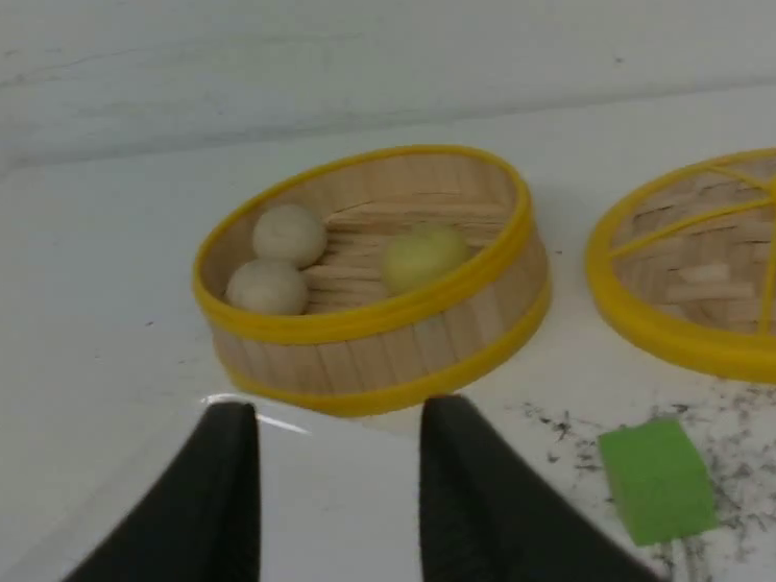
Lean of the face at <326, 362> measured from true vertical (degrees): 1
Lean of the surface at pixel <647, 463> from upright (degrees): 85
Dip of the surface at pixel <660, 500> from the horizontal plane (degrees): 86
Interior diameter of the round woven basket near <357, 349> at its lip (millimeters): 209
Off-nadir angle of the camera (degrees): 60
